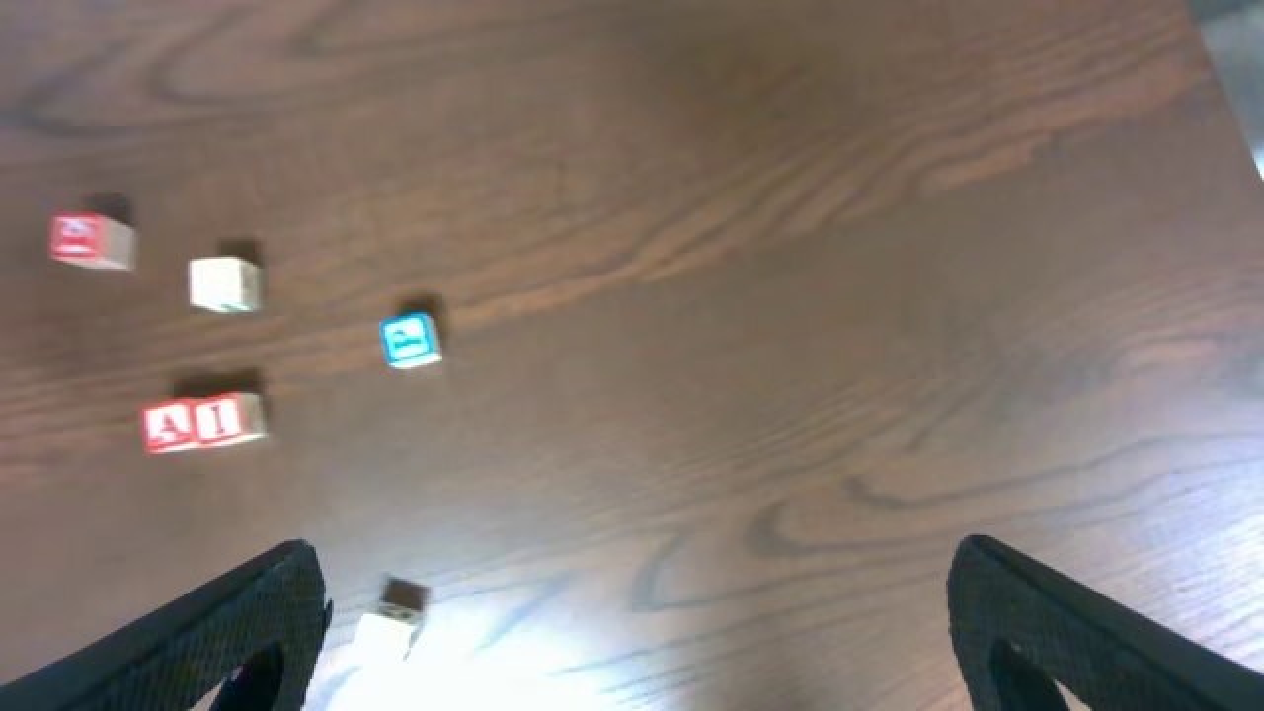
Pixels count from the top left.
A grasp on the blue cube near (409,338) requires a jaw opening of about 3.6 cm.
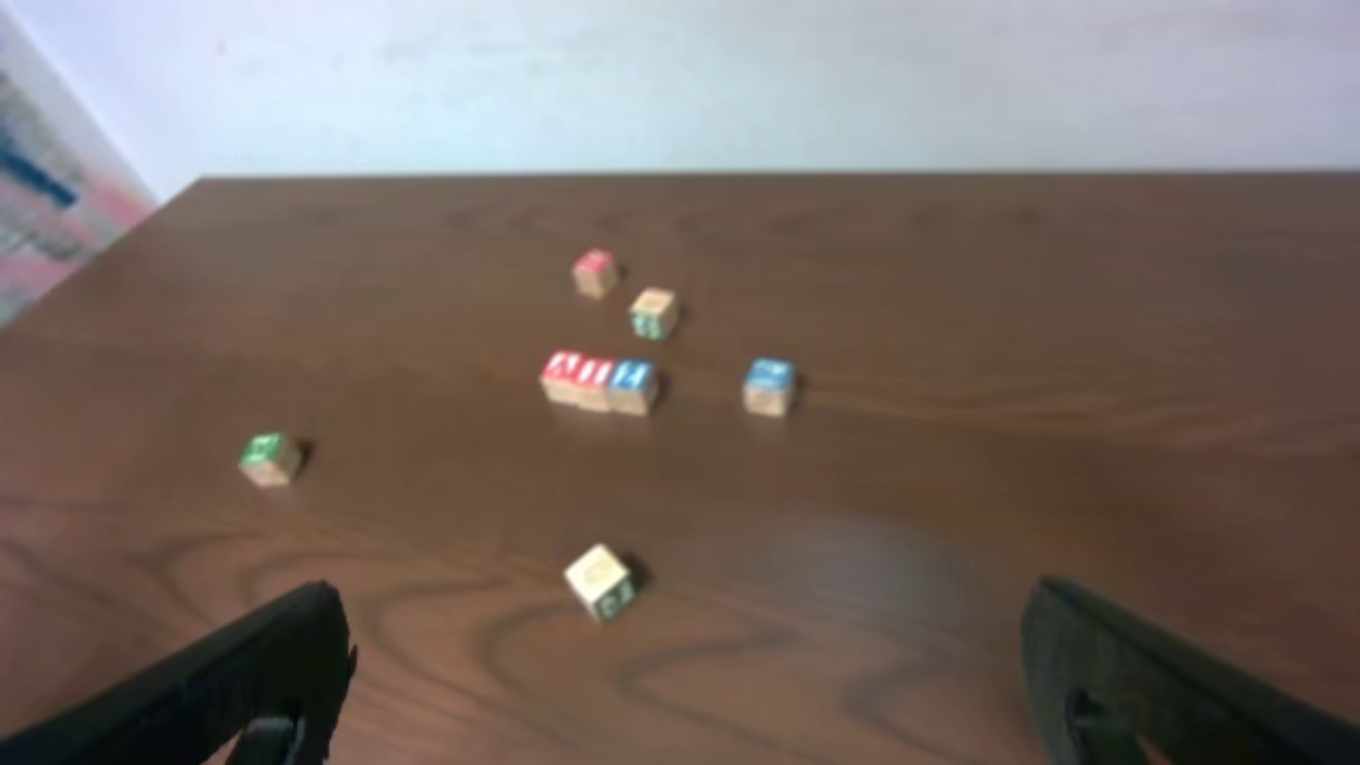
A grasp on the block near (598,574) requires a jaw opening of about 3.3 cm.
